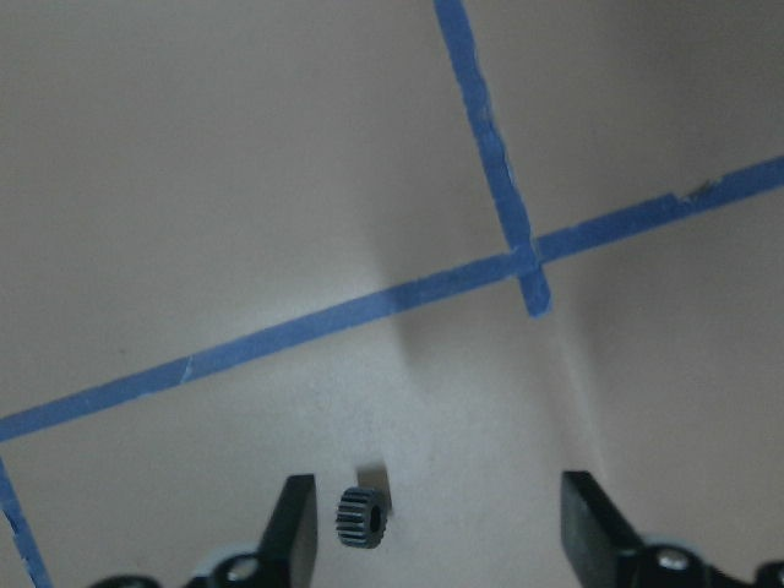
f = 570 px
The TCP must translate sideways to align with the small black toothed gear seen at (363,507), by 0.024 m left.
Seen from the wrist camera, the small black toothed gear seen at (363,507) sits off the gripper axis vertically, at 0.027 m down.
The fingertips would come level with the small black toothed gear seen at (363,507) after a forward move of 0.049 m.
